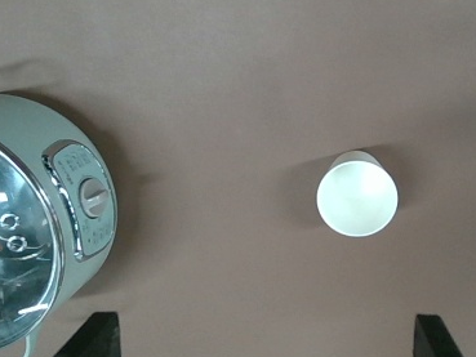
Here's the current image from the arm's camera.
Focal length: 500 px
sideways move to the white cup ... right 6 cm
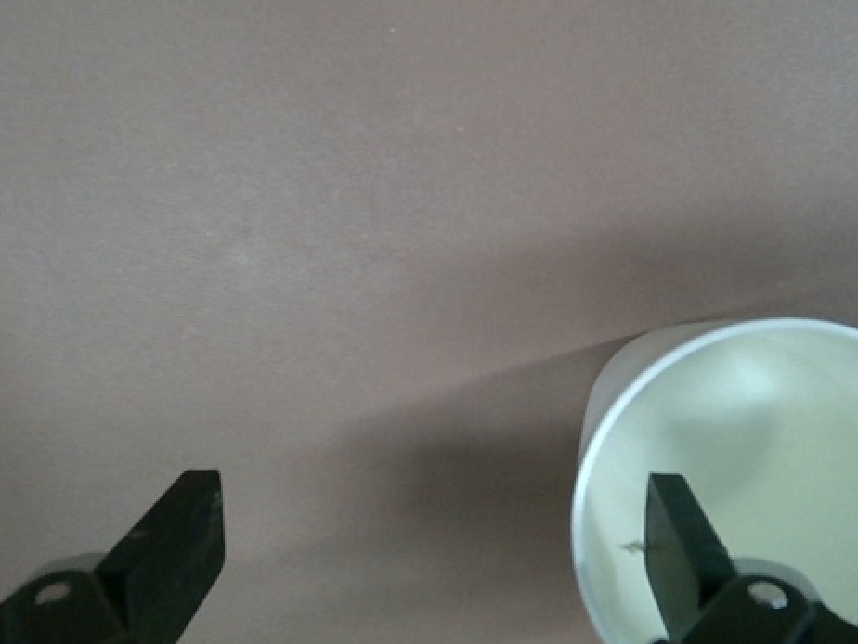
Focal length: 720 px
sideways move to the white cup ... right 10 cm
